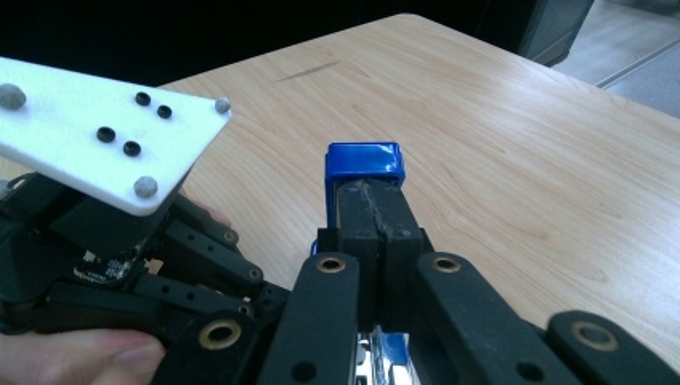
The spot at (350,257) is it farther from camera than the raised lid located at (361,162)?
No
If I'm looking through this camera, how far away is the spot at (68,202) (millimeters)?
About 102 millimeters.
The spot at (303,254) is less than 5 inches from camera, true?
No
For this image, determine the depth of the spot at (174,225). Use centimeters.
15.3 centimeters from the camera.
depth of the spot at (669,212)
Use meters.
Looks like 0.258 meters.
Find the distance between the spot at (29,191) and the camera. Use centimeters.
It's 9.6 centimeters away.
